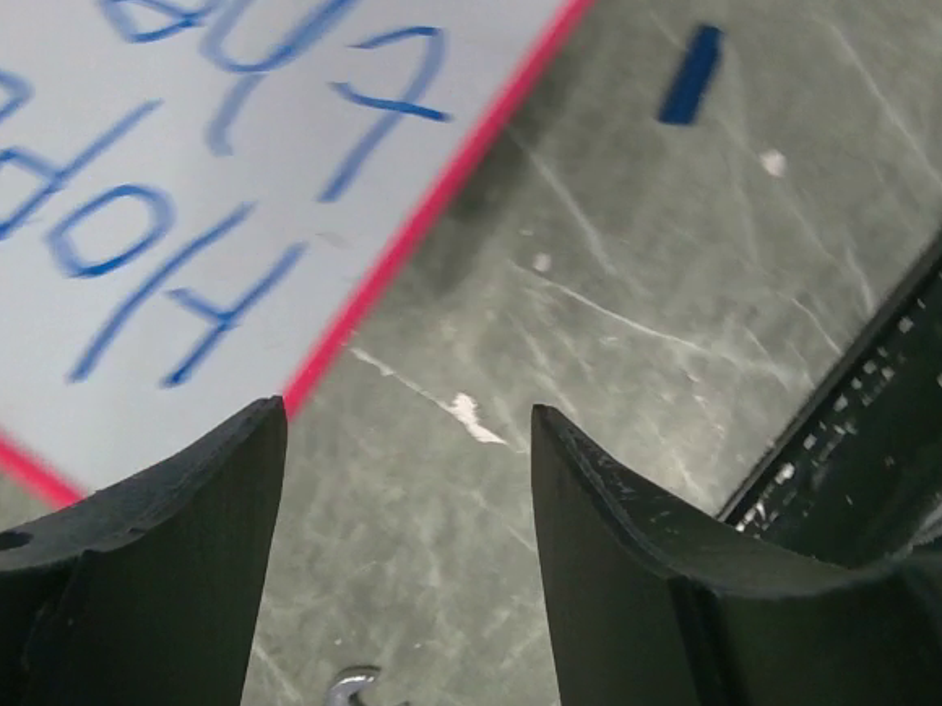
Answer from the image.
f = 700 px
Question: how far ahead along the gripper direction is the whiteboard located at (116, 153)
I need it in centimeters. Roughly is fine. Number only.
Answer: 9

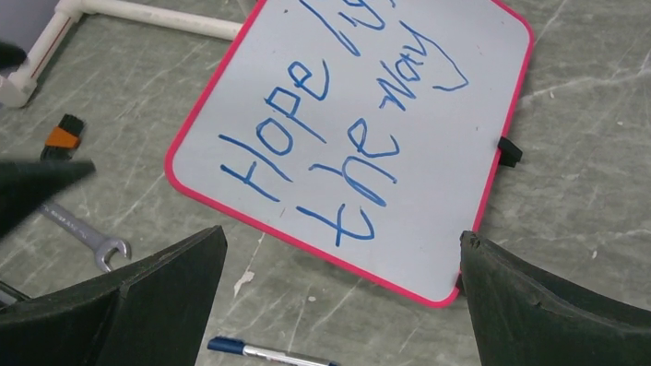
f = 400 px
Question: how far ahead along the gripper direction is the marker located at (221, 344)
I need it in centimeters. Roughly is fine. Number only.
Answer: 6

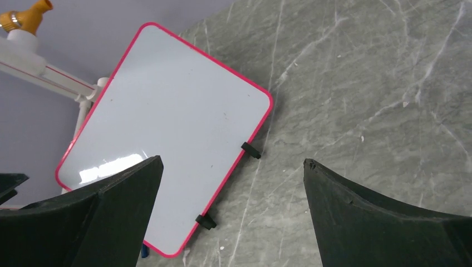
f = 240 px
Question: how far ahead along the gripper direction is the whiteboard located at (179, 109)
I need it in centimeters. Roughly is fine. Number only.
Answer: 23

